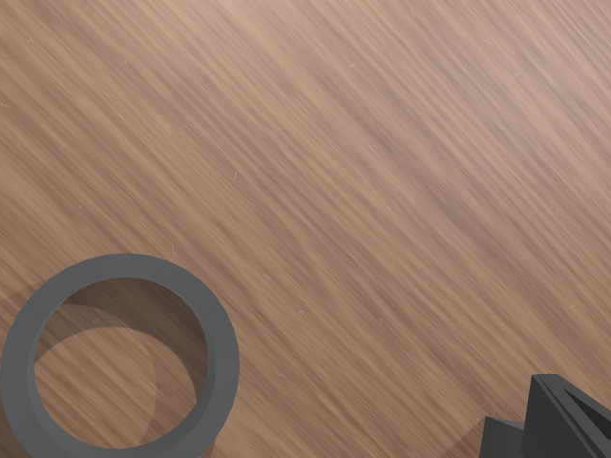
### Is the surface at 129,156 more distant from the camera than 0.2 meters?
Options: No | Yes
Yes

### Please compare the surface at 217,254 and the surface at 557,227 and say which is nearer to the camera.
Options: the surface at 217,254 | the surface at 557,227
the surface at 217,254

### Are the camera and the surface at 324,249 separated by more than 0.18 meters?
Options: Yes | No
Yes

